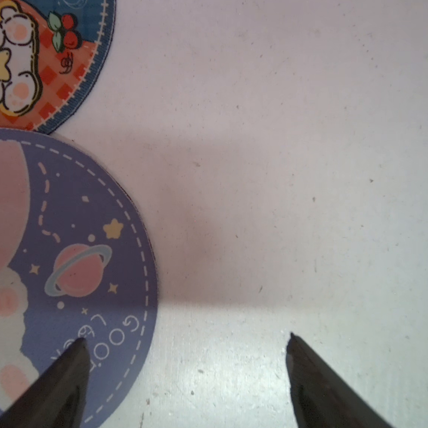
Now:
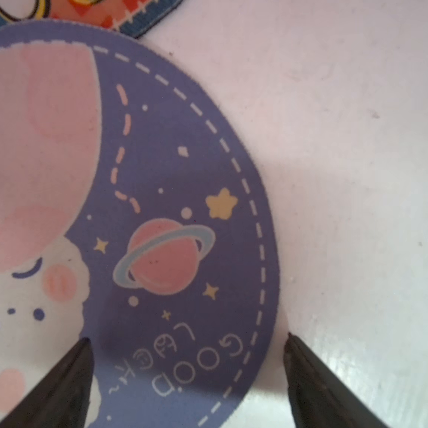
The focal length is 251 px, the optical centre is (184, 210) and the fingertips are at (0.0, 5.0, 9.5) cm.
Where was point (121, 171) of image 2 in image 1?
[45, 216]
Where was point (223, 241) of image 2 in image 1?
[117, 252]
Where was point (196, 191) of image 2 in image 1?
[96, 223]
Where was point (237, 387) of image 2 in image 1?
[139, 354]
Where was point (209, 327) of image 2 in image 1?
[115, 314]
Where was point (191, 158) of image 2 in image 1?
[91, 202]
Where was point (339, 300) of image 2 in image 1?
[196, 279]
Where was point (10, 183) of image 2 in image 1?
out of view
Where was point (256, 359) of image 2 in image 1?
[149, 331]
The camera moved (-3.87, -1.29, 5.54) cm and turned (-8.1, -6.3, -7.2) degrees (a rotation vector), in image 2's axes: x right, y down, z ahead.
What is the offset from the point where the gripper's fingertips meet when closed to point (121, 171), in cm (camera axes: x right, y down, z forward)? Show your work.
In image 1: (45, 216)
Lens distortion: small
Without the rotation = (45, 216) rotated by (8.1, 6.3, 7.2) degrees = (80, 166)
Disparity in x = 80 − 121 = -41 px
Pixels from centre = 80 − 184 = -104 px
Depth = (focal length × move right − pixels from centre × move ahead) / disparity = (251 × (-3.87) − (-104) × 5.54) / (-41) = (-971.37 − (-576.16)) / (-41) = -395.21 / (-41) = 9.6 cm
Right of the camera = (x − centre x) × depth / focal length = (121 − 184) × 9.6 / 251 = -2.4 cm
Down from the camera = (y − centre y) × depth / focal length = (171 − 210) × 9.6 / 251 = -1.5 cm
Offset = (right, down, depth) − fingertips = (-2.4, -1.5, 9.6) − (0.0, 5.0, 9.5) = (-2.4, -6.5, 0.1) cm
Would the fingertips close on that exact spot? no
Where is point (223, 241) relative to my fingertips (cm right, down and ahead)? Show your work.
In image 1: (117, 252)
Lens distortion: small
Without the rotation = (117, 252) rotated by (8.1, 6.3, 7.2) degrees = (144, 209)
Disparity in x = 144 − 223 = -79 px
Pixels from centre = 144 − 184 = -40 px
Depth = (focal length × move right − pixels from centre × move ahead) / disparity = (251 × (-3.87) − (-40) × 5.54) / (-79) = (-971.37 − (-221.6)) / (-79) = -749.77 / (-79) = 9.5 cm
Right of the camera = (x − centre x) × depth / focal length = (223 − 184) × 9.5 / 251 = 1.5 cm
Down from the camera = (y − centre y) × depth / focal length = (241 − 210) × 9.5 / 251 = 1.2 cm
Offset = (right, down, depth) − fingertips = (1.5, 1.2, 9.5) − (0.0, 5.0, 9.5) = (1.5, -3.8, 0.0) cm
Would the fingertips close on that exact spot? no
